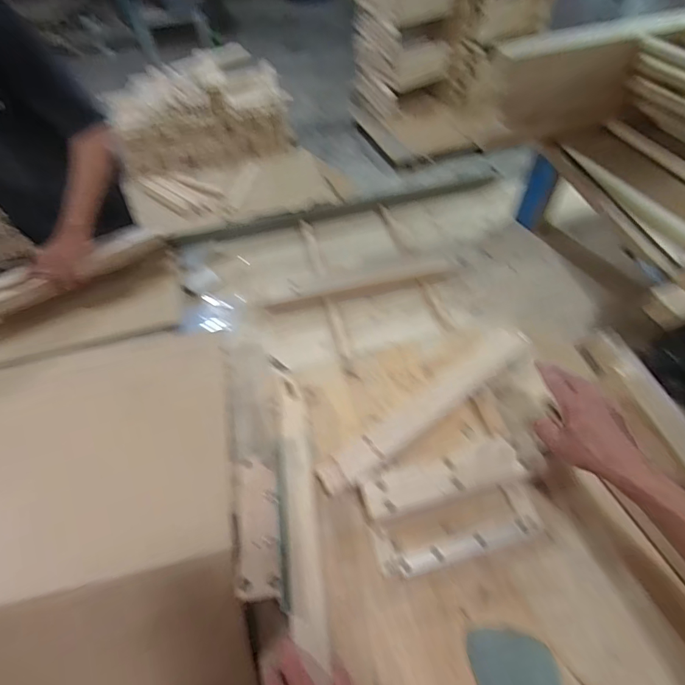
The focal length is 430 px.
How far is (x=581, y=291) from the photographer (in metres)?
0.870

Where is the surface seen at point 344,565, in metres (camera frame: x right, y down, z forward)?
(0.002, 0.290, 0.581)

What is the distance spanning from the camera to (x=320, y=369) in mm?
762

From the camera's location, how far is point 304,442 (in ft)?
2.125

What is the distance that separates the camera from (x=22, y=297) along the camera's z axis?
30.61 inches

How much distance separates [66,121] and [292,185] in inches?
52.24

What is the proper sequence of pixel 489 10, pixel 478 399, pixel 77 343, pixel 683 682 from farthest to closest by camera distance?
1. pixel 489 10
2. pixel 77 343
3. pixel 478 399
4. pixel 683 682

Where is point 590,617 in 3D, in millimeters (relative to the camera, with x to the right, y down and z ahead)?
(300, 330, 549)

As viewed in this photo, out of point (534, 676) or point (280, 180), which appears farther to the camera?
point (280, 180)

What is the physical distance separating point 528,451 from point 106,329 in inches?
30.60

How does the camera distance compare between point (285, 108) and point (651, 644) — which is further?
point (285, 108)

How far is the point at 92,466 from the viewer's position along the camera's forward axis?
2.329ft

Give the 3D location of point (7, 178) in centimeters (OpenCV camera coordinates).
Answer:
(-78.9, -38.9, 96.4)

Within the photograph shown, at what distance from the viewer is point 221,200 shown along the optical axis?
2071 mm

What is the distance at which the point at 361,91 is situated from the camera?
2544 mm

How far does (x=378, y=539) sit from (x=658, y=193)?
2.611 ft

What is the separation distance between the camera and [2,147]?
0.902 metres

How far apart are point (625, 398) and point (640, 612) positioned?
0.268 metres

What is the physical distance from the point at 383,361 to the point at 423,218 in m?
0.437

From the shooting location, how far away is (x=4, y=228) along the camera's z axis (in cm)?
107.2

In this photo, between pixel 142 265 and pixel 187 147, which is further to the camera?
pixel 187 147

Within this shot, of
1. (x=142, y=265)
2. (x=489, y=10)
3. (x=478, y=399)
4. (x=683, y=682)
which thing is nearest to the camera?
(x=683, y=682)

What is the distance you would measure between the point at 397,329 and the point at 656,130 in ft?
1.990
